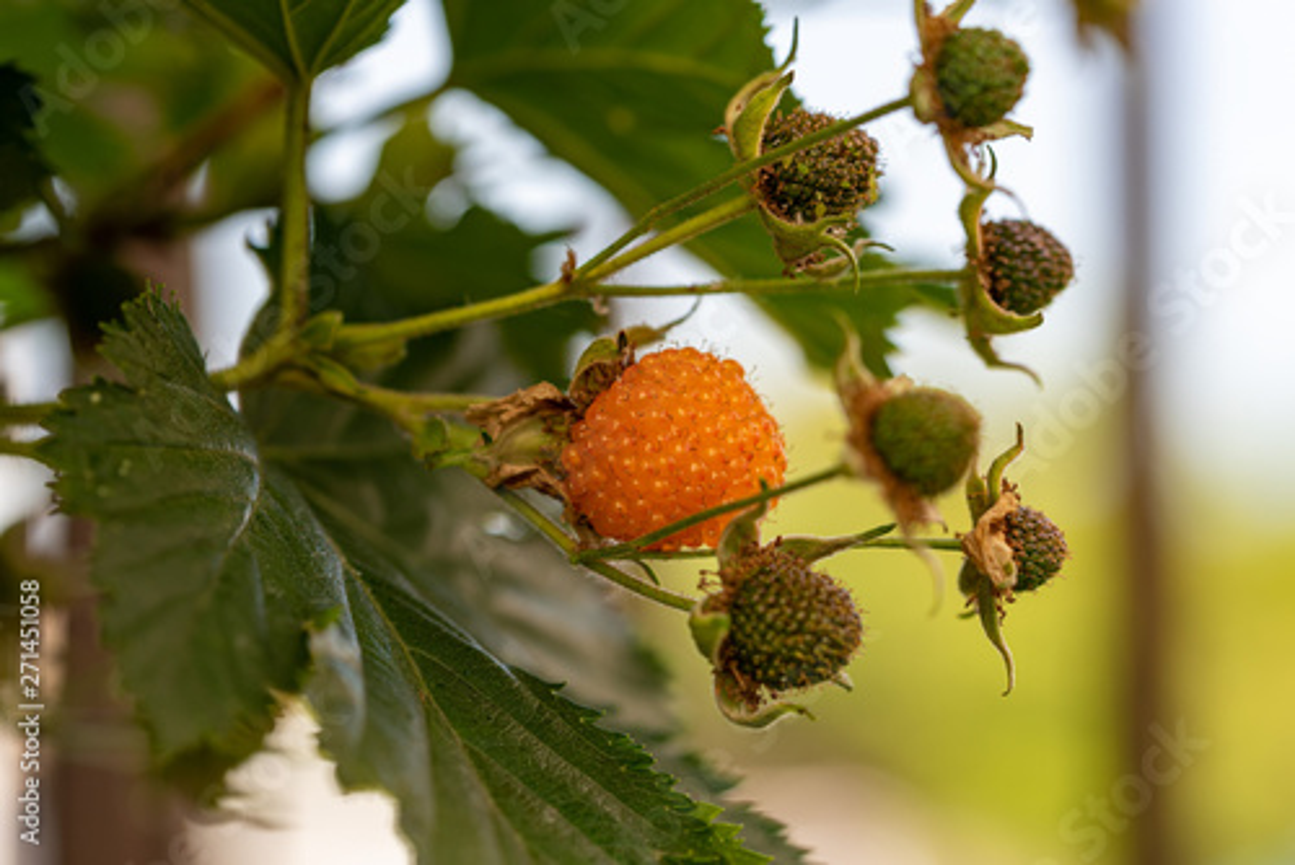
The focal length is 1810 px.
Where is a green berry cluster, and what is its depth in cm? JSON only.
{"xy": [788, 622], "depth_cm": 15.0}
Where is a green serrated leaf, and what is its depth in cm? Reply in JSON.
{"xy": [190, 545], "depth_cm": 13.7}
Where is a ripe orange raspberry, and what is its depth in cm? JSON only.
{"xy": [672, 449], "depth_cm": 15.7}
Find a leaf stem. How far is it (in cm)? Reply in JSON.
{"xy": [780, 286], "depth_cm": 15.8}
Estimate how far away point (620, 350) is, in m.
0.165
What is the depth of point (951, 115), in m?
0.153
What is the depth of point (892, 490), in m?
0.145
